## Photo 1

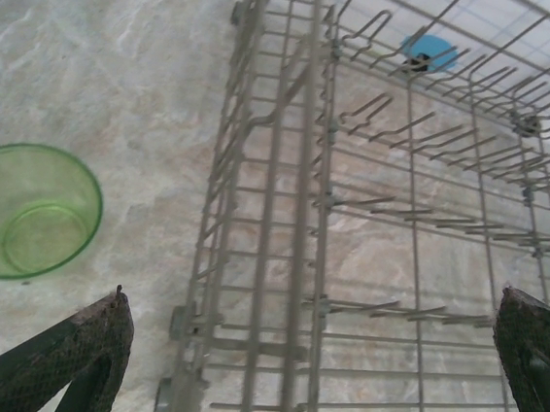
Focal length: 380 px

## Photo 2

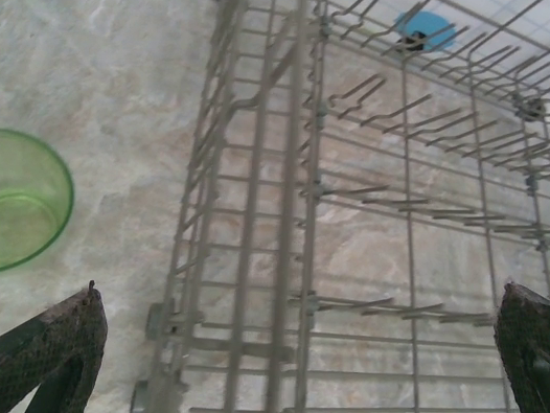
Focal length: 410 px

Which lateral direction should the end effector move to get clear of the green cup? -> right
